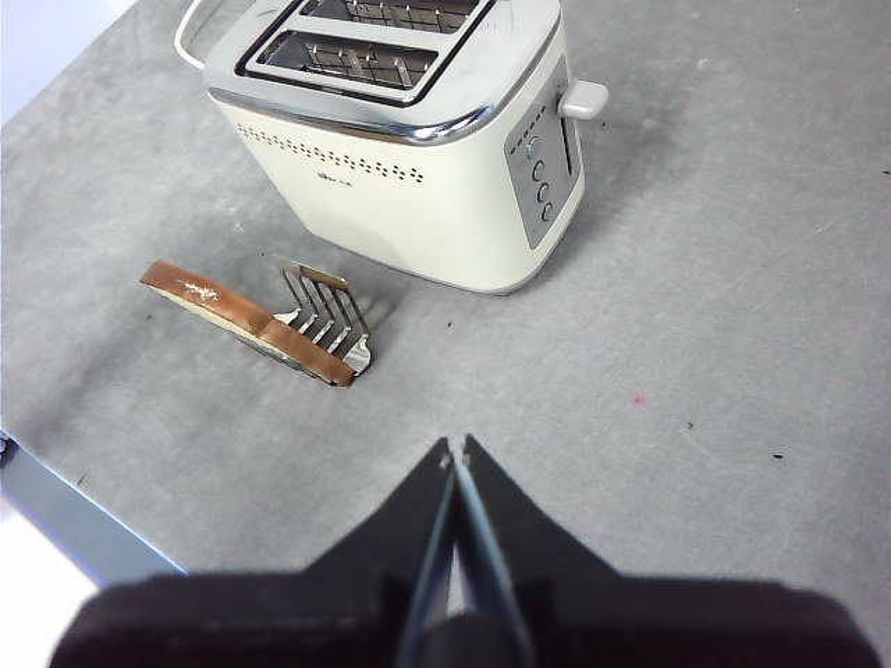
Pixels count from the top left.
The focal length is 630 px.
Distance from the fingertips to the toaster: 281 millimetres.
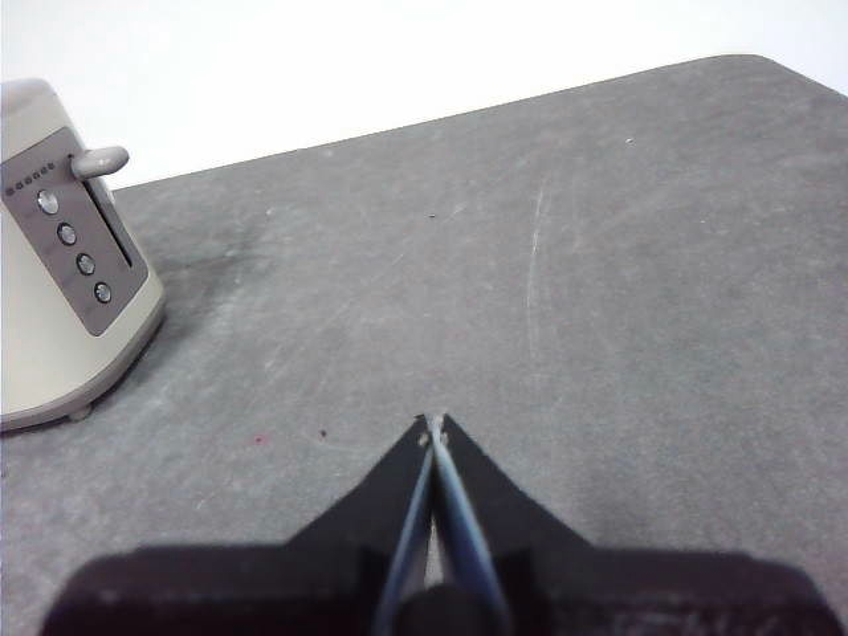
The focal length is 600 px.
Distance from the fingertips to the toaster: 320 millimetres.
